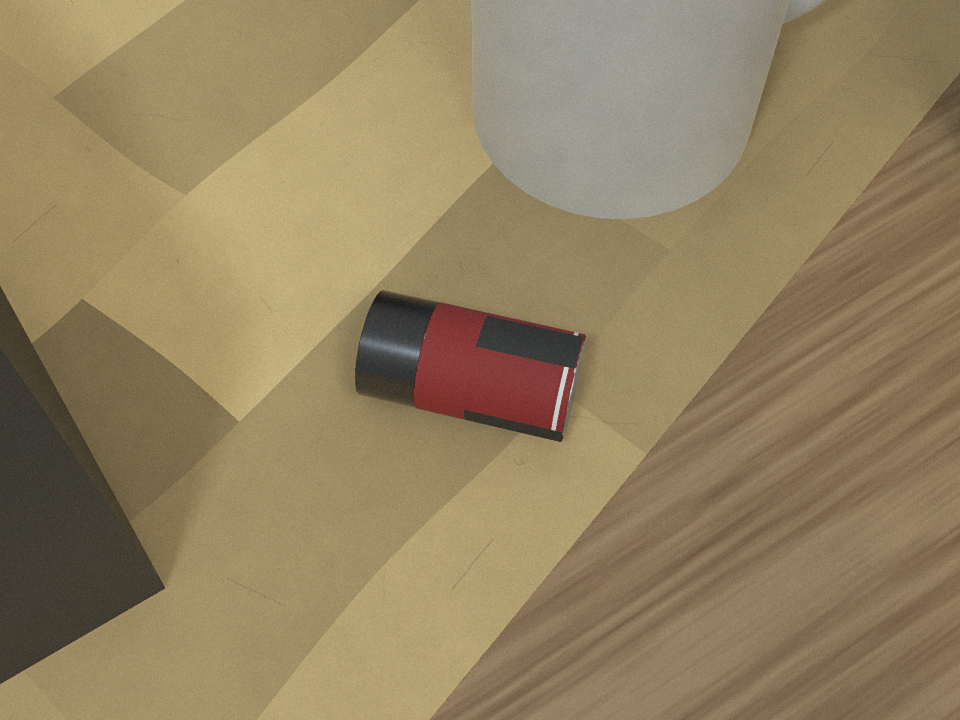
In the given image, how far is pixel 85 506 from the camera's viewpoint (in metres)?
0.229

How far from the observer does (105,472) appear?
0.950 feet

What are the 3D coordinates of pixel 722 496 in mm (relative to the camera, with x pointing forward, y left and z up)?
(288, -57, -32)

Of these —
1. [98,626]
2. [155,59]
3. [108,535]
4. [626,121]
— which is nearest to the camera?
[108,535]

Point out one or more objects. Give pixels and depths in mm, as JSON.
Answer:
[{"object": "battery", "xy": [469, 364], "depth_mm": 276}]

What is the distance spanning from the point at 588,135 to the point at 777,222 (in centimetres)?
6.2

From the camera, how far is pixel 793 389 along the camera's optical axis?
30.2cm

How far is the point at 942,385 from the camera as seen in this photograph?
11.90 inches

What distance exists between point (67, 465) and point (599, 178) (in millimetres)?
156

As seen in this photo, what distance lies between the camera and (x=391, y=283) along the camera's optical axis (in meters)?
0.316

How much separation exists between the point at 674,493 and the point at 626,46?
0.340 ft

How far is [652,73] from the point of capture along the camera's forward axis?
0.277 meters

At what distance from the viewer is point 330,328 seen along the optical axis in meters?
0.309

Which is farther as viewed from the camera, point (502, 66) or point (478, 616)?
point (502, 66)

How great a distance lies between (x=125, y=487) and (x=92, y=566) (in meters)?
0.042

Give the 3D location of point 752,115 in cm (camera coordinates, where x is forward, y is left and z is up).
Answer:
(32.0, -7.2, 6.4)

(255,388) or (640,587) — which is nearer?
(640,587)

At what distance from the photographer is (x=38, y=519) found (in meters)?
0.223
